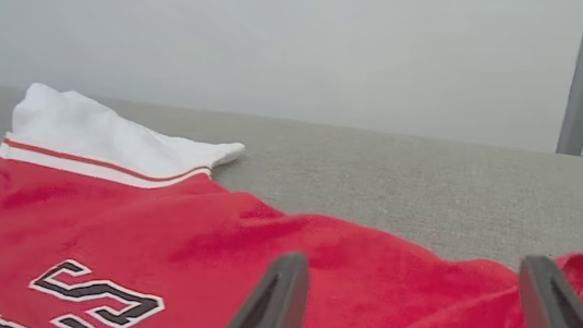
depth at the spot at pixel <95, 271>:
29.8 centimetres.
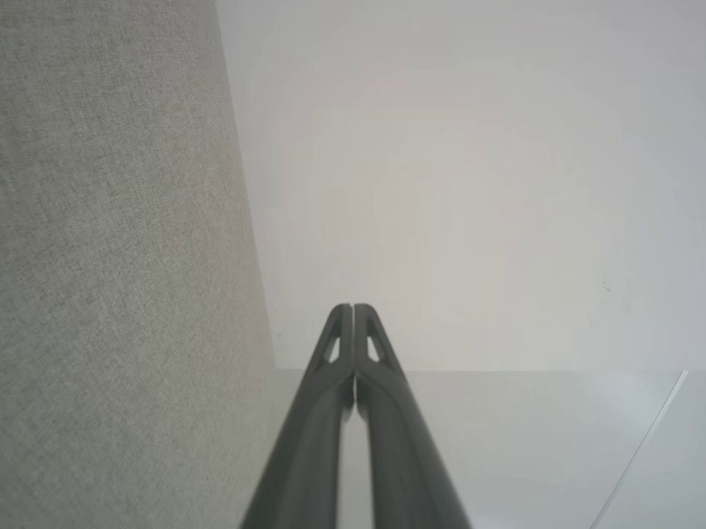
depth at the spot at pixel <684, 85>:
44.5 centimetres.
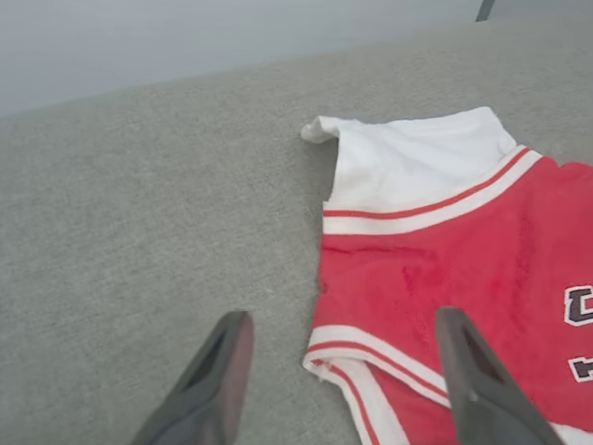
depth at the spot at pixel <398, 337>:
22.2 centimetres.
